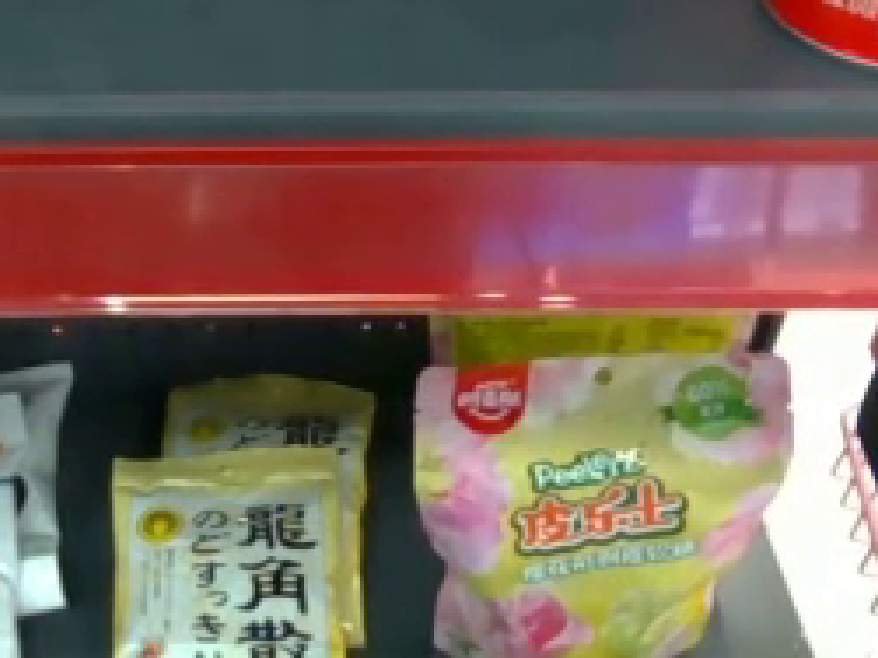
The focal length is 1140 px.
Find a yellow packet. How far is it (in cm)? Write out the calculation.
Position in the image: (229, 519)
Endpoints: (118, 617), (334, 603)
Size in pixels = sqrt((334 - 118)^2 + (617 - 603)^2) = 216 px
Real size ≈ 12.5 cm
Distance from the camera = focal length * real size / size in pixels = 1140 * 12.5 / 216 = 66.0 cm
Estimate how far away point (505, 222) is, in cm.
27.2
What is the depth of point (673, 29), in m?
0.288
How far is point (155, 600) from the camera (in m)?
0.656
